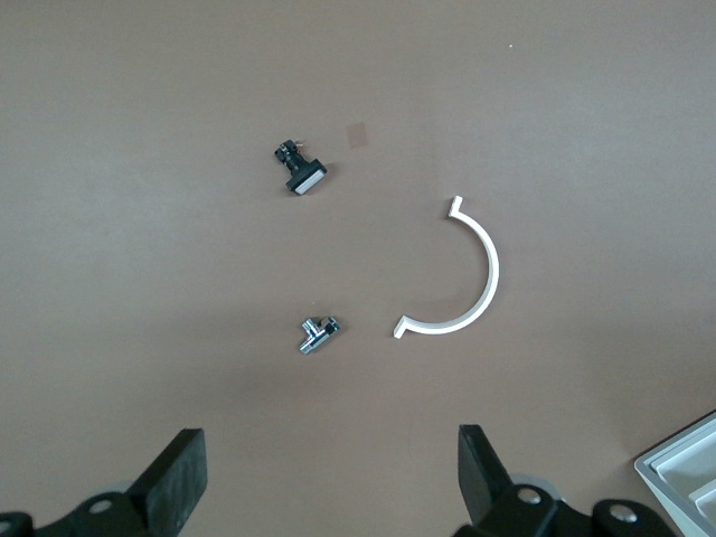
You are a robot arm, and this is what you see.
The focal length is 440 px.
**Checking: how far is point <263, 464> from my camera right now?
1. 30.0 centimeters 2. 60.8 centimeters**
2

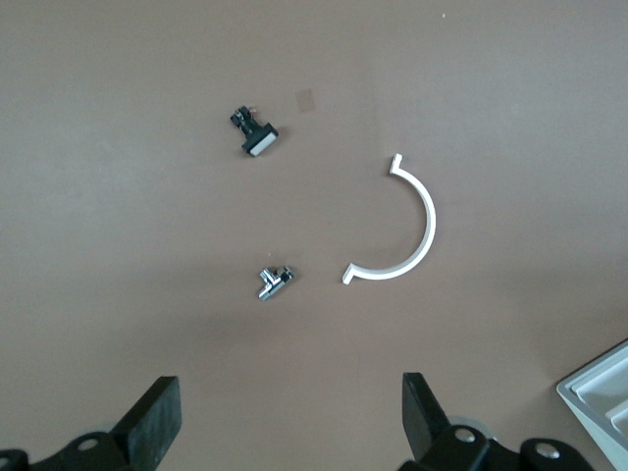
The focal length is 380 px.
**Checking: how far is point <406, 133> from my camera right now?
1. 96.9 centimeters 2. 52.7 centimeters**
2

